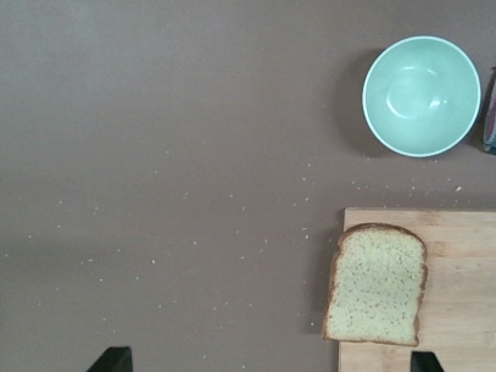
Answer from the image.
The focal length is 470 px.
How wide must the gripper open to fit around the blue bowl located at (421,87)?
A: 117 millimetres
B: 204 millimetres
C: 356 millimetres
A
